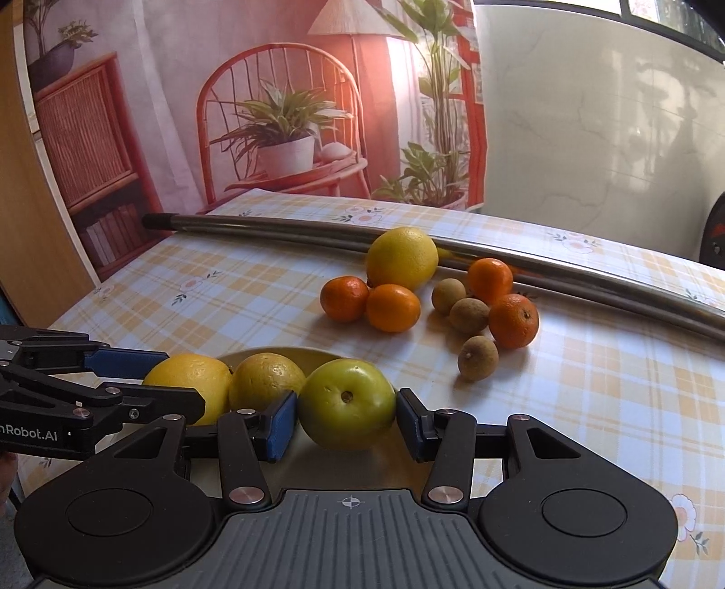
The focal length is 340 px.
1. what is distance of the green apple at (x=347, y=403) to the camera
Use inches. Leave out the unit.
5.1
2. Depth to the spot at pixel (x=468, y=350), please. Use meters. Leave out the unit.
0.198
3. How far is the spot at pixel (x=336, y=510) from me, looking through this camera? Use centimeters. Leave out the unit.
5.3
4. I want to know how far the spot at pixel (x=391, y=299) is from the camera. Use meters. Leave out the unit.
0.238
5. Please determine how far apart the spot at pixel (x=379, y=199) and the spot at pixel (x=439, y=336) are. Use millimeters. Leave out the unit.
767
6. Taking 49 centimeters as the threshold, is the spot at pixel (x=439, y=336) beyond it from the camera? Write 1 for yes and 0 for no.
0
